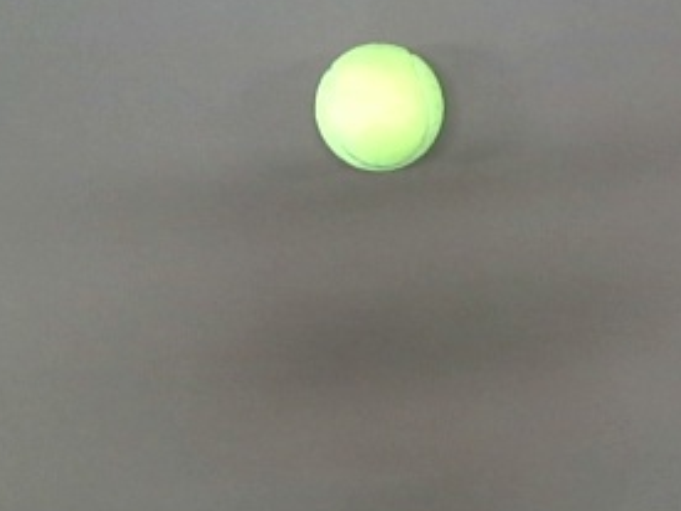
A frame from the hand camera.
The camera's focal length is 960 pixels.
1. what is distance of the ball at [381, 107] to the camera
About 19 in from the camera.
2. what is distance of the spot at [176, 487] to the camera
About 24 in from the camera.
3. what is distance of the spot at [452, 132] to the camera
About 21 in from the camera.
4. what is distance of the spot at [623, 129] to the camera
About 20 in from the camera.
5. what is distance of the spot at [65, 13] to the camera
About 21 in from the camera.
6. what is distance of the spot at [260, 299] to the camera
About 22 in from the camera.
